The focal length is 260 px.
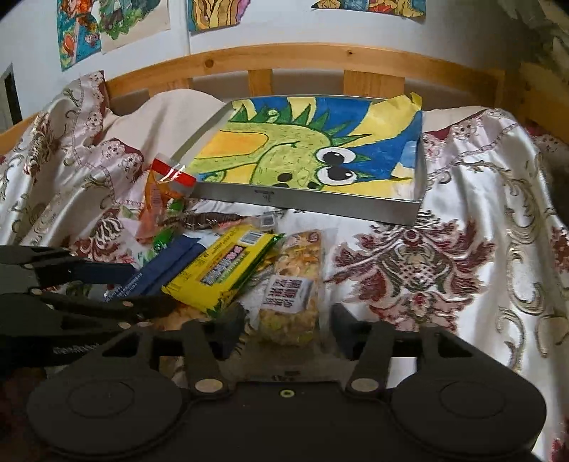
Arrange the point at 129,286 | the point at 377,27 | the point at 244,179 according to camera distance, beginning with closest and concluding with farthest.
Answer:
the point at 129,286 → the point at 244,179 → the point at 377,27

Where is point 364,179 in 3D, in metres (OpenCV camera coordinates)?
(0.093, -0.080, 0.308)

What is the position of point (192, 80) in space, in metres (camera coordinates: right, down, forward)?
(-0.208, -0.361, 0.476)

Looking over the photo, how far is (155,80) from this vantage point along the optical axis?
476mm

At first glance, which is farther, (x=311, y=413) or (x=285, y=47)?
(x=285, y=47)

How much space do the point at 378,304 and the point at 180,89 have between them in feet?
1.81

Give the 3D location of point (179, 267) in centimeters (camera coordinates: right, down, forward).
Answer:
(-9.3, 1.9, 21.4)

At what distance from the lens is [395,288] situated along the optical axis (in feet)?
0.63

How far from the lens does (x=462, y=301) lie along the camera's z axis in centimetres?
16.9

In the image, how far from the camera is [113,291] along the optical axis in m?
0.20

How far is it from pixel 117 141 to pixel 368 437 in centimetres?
53.2

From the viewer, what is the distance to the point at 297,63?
1.375ft

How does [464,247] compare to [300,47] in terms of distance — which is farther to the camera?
[300,47]

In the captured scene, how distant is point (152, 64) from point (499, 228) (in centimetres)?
77.4

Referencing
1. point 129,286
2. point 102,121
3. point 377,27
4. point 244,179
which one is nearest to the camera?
point 129,286

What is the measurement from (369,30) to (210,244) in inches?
20.45

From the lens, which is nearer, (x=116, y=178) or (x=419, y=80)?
(x=116, y=178)

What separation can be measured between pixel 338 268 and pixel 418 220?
118mm

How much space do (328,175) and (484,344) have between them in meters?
0.26

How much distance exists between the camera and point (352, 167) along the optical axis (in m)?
0.33

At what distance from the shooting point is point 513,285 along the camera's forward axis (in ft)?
0.56

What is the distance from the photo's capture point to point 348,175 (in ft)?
1.04

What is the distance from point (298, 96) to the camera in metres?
0.43
